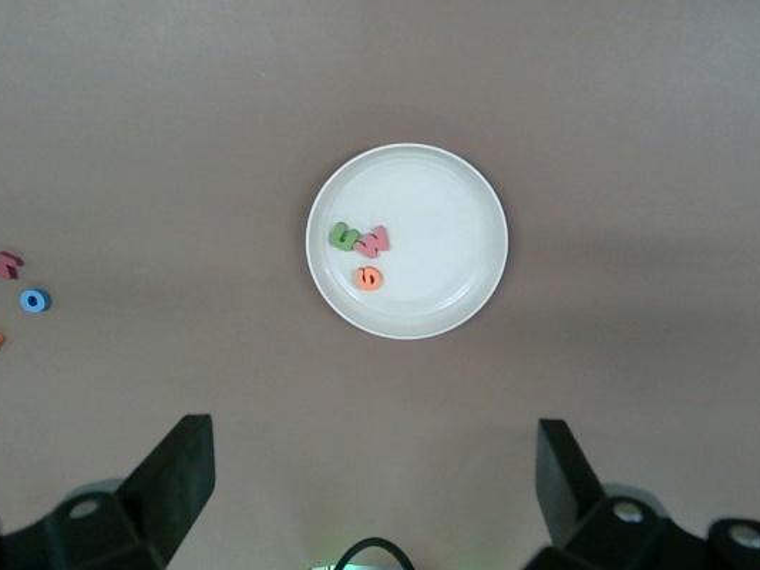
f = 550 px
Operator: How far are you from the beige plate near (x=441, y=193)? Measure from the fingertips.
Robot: 40.0 cm
